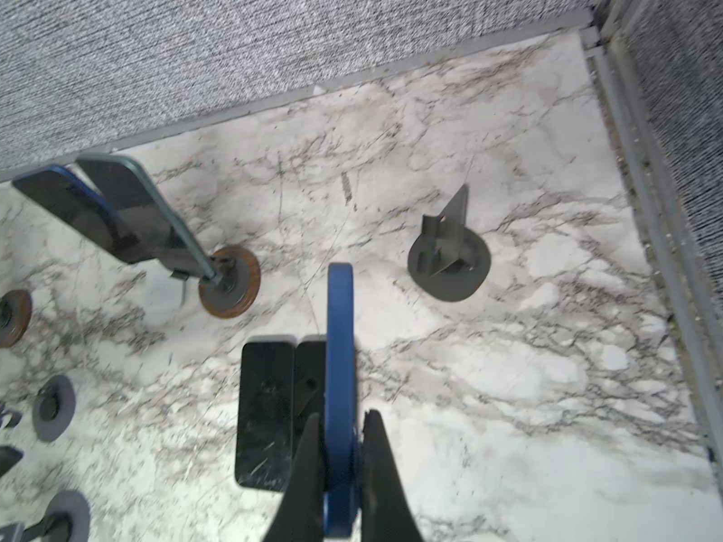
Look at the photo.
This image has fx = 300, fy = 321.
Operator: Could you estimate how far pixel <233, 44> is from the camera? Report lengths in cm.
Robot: Roughly 40.5 cm.
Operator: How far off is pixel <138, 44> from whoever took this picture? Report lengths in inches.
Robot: Roughly 15.5 in.
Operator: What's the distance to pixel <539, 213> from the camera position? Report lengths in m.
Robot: Roughly 0.338 m.
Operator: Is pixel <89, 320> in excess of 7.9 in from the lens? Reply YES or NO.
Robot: YES.
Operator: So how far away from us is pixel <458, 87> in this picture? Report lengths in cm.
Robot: Roughly 39.1 cm.
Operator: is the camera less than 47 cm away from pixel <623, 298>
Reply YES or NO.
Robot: YES.
